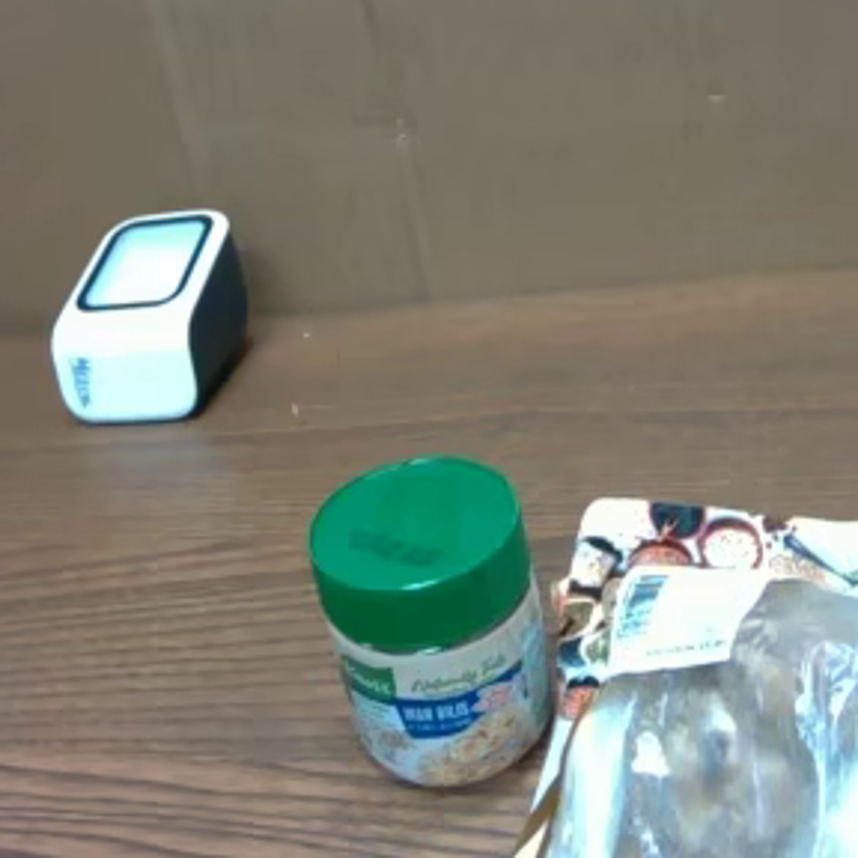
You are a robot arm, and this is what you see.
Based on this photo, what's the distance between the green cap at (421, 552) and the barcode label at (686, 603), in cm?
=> Best guess: 7.9 cm.
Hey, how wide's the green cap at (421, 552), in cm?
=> Approximately 6.0 cm.
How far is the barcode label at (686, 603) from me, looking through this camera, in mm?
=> 282 mm or so.
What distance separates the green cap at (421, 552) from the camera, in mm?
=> It's about 278 mm away.
